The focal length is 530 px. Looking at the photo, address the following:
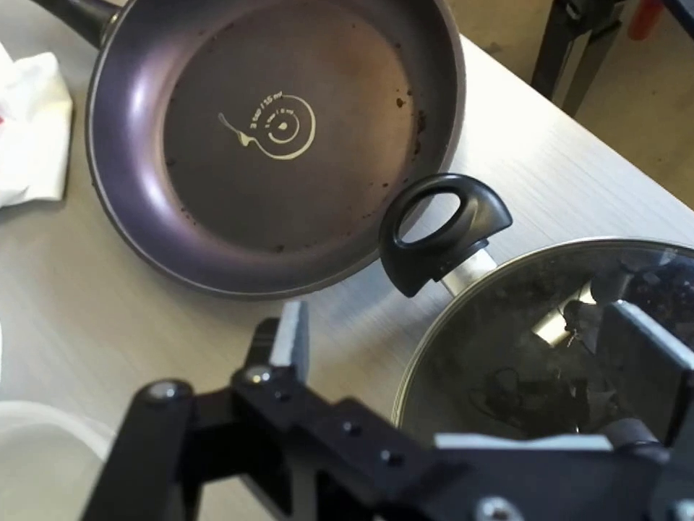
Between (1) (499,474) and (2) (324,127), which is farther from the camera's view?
(2) (324,127)

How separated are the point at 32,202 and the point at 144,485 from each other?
21.26 inches

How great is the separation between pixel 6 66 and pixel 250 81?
8.84 inches

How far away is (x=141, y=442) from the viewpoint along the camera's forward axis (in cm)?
9.5

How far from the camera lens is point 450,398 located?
12.29 inches

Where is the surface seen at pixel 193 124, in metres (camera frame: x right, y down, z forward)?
(-0.142, -0.125, 0.492)

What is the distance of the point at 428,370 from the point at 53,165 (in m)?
0.415

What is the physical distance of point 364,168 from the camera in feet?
1.481

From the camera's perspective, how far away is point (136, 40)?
474 millimetres

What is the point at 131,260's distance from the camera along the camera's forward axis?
49.8cm

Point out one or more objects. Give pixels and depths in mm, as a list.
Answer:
- purple sheen (142, 184): 477 mm

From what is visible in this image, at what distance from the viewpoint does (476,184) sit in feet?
1.054

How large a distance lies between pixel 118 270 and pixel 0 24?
0.315m

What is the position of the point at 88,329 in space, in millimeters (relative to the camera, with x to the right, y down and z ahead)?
(-242, 65, 499)

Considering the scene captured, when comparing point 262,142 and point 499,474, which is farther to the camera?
point 262,142

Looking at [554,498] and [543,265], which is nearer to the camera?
[554,498]

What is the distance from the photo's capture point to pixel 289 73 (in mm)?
479

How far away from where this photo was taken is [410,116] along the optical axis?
448mm
